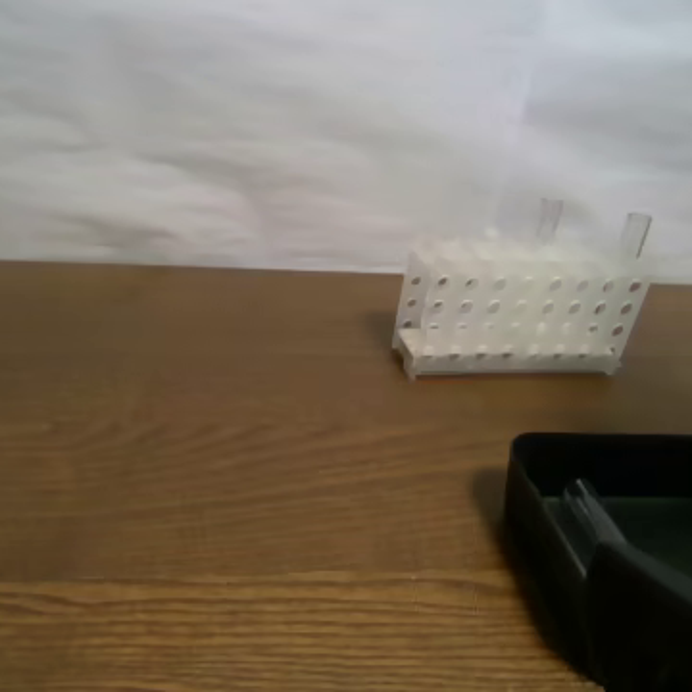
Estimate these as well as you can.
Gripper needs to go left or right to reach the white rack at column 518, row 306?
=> Right.
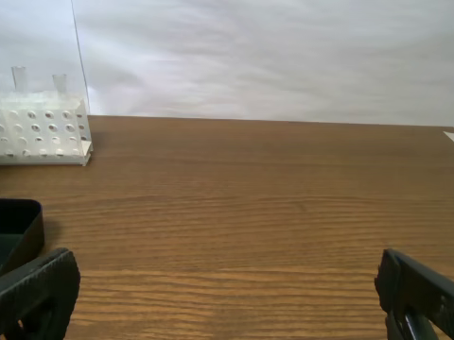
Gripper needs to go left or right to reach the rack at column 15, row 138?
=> Left.
